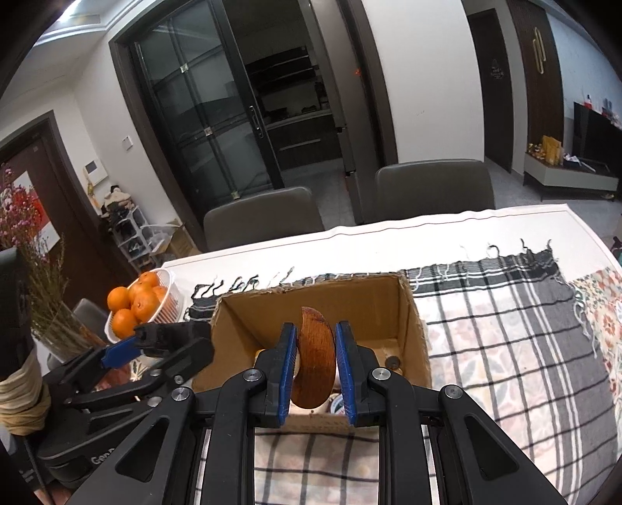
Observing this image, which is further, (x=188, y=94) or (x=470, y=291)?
(x=188, y=94)

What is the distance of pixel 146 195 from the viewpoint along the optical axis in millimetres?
1458

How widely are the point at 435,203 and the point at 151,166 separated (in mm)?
1755

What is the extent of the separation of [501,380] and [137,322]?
2.323 ft

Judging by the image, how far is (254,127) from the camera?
4.073 ft

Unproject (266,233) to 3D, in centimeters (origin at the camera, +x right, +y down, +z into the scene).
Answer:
(-13.7, -9.8, 67.4)

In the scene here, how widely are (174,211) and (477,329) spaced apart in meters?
1.899

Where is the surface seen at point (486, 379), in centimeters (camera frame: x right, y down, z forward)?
(25.1, 16.3, 25.5)

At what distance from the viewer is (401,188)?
1.977 feet

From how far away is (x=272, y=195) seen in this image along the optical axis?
637mm

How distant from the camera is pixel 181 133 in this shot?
126.6cm

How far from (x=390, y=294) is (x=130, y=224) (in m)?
1.904

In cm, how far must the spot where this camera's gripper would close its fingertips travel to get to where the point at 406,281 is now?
15.5

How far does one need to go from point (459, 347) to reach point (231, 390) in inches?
14.03

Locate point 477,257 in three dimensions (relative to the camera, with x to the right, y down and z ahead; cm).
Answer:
(34.6, -2.2, 42.5)

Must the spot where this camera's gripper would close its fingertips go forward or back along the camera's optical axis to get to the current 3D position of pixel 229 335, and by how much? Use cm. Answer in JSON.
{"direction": "forward", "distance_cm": 17.0}

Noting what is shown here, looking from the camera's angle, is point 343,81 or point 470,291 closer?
point 470,291

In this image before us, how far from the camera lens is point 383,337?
0.344m

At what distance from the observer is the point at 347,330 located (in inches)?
4.41

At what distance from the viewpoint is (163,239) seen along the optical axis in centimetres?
152.8

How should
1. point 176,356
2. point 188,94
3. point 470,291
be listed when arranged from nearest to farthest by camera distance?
point 176,356 → point 470,291 → point 188,94

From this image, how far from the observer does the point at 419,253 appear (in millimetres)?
481

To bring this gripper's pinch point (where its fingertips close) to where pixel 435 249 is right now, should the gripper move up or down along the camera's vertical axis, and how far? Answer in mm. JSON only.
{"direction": "up", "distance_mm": 76}

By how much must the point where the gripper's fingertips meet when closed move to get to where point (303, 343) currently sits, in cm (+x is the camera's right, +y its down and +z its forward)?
(-0.7, 0.1, -1.5)

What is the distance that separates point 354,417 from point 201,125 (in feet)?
5.562

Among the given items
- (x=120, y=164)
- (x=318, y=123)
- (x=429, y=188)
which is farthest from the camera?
(x=318, y=123)
